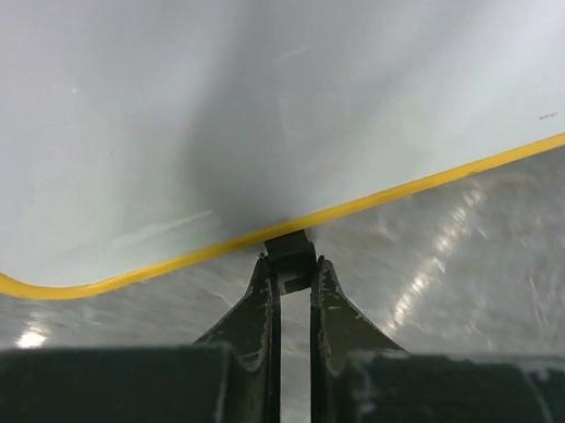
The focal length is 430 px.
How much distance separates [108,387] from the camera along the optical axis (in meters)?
0.034

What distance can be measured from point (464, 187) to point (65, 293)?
0.498 feet

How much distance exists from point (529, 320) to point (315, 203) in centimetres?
12.5

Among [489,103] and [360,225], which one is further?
[360,225]

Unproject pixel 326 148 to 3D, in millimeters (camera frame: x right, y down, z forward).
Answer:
(14, -20, 136)

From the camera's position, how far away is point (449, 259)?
173 mm

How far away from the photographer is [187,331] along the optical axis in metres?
0.168

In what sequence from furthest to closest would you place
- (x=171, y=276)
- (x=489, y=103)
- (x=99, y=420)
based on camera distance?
(x=171, y=276) → (x=489, y=103) → (x=99, y=420)

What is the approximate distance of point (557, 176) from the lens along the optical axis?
166mm

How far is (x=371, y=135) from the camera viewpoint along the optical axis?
135mm

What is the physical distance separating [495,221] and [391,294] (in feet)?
0.171

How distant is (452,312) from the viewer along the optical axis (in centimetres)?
18.4

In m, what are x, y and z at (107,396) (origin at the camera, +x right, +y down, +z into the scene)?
(-0.014, 0.014, 0.034)

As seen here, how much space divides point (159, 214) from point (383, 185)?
0.077 metres

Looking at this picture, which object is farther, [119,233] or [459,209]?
[459,209]

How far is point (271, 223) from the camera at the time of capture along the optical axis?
0.150 meters

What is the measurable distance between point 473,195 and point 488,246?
2.6 centimetres

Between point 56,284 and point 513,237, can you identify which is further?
point 513,237

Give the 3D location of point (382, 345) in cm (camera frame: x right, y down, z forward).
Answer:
(1.9, 2.5, 8.0)

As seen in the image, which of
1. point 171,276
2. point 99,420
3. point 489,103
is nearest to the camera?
point 99,420

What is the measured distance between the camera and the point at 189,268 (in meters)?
0.159

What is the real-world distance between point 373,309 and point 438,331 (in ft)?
0.115

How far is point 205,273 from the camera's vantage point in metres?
0.160
